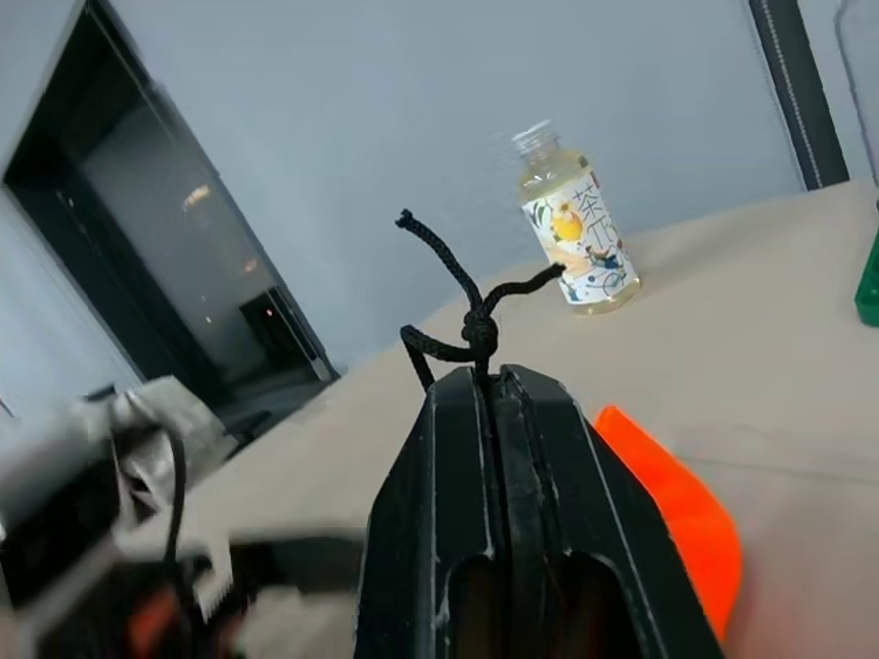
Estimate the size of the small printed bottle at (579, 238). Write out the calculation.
Physical size ≈ 17.0 cm
Edges: (531, 130), (611, 309)
Size in the image = √((611 − 531)² + (309 − 130)²) = 196 px
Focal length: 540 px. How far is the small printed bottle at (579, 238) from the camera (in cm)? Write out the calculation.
Distance = focal length × physical size / size in the image = 540 × 17.0 / 196 = 46.8 cm
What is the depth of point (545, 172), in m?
0.462
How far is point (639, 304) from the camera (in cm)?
46.4
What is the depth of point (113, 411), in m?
0.196
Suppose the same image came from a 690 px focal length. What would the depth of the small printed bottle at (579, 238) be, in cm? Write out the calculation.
Distance = focal length × physical size / size in the image = 690 × 17.0 / 196 = 59.8 cm
